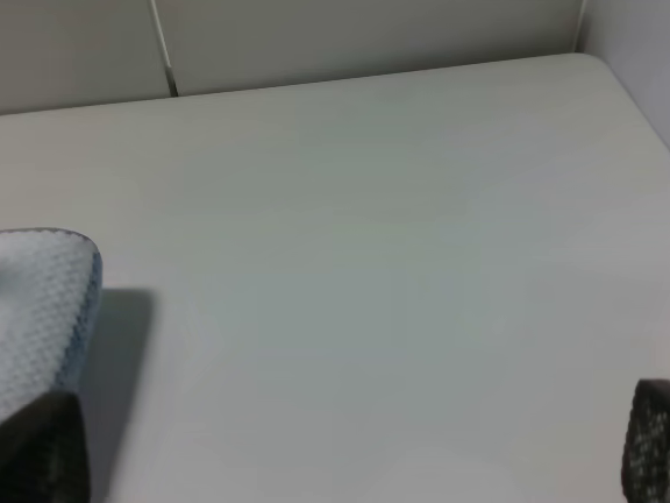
1. pixel (x=49, y=141) further from lens than pixel (x=482, y=245)
Answer yes or no.
Yes
2. How far away from the viewer does pixel (x=379, y=99) sit? (Unit: meters) Tell me briefly.
Somewhere near 0.648 meters.
3. How far back from the lens is pixel (x=141, y=86)? (Unit: meters) Tell me briefly.
0.716 meters or so.
4. What distance is there between pixel (x=49, y=141) and pixel (x=482, y=245)? (Unit: meters) Tell me briefly.
~0.384 meters
5. Is it the case that pixel (x=278, y=437) is closer to the camera than pixel (x=43, y=174)? Answer yes or no.
Yes
6. How far into the scene is pixel (x=211, y=7), counting from the camera? (Unit: meters) Tell me briefly.
Depth: 0.671 meters.
